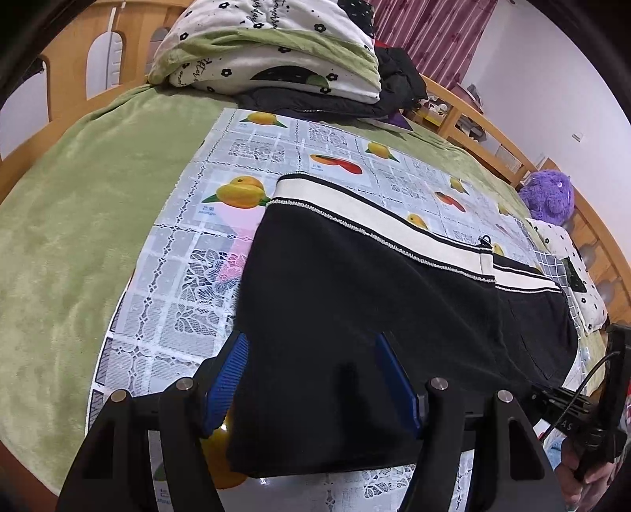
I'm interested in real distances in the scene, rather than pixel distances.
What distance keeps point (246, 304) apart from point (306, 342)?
0.048m

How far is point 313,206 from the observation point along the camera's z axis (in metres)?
0.215

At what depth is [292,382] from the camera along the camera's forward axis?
0.132 meters

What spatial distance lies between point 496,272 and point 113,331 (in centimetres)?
47.5

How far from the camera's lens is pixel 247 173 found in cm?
27.5

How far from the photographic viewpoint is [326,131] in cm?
42.2

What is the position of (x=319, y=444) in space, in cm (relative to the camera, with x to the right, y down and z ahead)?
(0.5, 9.5, 11.3)

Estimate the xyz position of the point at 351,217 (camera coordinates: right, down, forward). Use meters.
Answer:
(0.038, -0.054, 0.225)

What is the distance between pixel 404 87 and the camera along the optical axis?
0.549 metres

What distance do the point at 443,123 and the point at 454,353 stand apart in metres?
1.173

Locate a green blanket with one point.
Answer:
(71, 221)

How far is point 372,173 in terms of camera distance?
369 mm

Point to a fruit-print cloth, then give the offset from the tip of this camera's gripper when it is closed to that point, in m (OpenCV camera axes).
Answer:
[173,299], offset (-0.100, -0.016, 0.026)

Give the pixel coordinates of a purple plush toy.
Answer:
(548, 196)

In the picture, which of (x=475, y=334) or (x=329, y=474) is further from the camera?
(x=475, y=334)

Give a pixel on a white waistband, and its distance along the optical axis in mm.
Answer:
[379,221], 237 mm

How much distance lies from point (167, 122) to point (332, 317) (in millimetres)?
446

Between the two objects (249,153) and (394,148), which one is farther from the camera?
(394,148)

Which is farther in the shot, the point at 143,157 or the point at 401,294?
the point at 143,157

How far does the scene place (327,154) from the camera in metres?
0.369

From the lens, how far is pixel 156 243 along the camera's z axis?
0.180m
